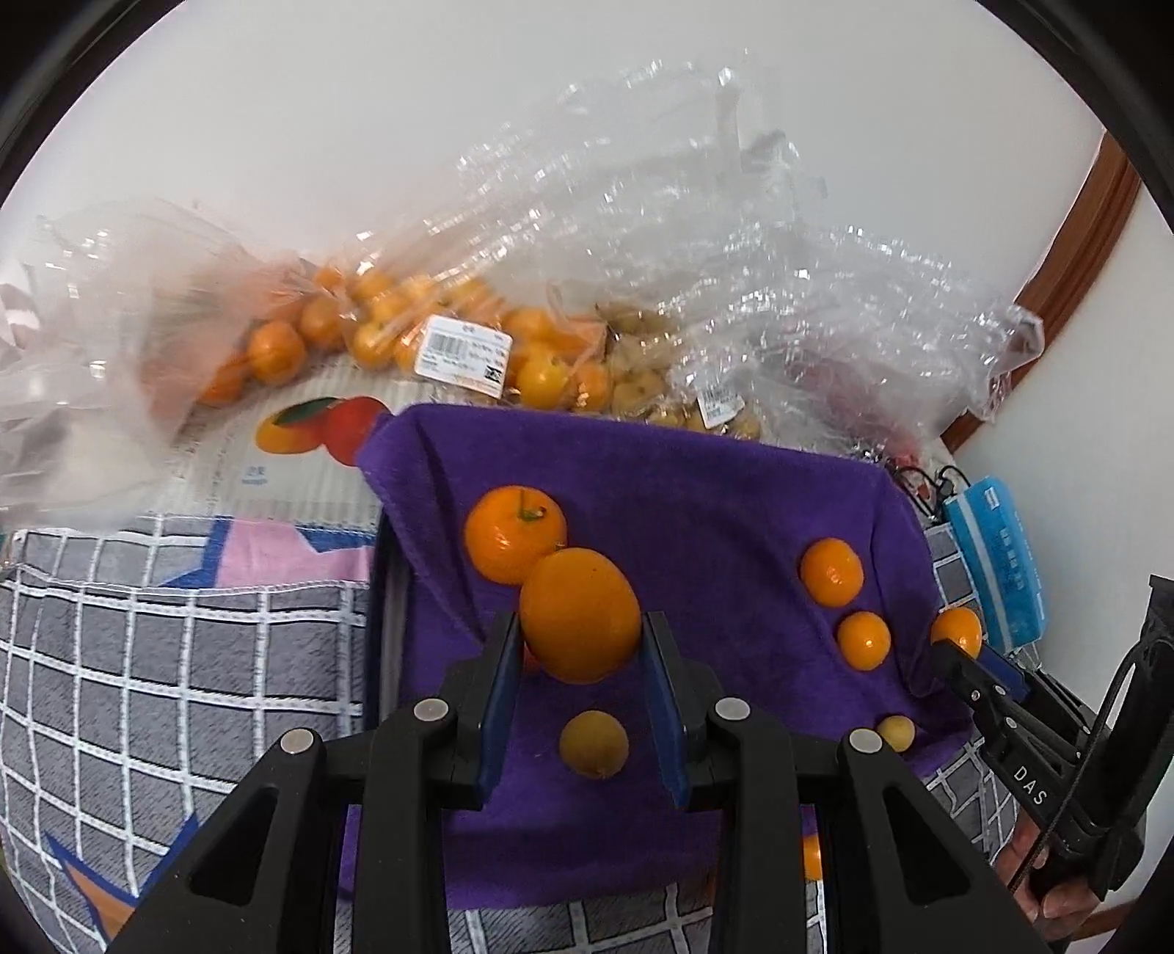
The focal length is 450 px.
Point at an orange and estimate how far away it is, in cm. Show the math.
Position in the image: (515, 525)
Edges: (473, 564), (551, 498)
Size in the image = √((551 - 473)² + (564 - 498)²) = 102 px
Physical size ≈ 4.2 cm
Distance = focal length × physical size / size in the image = 450 × 4.2 / 102 = 18.5 cm
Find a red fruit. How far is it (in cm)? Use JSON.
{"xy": [352, 419], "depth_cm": 23.0}
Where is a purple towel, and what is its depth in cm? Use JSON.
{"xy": [706, 521], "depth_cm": 24.7}
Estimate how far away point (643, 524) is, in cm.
23.6
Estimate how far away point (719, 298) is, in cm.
24.5
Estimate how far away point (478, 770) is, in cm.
6.8
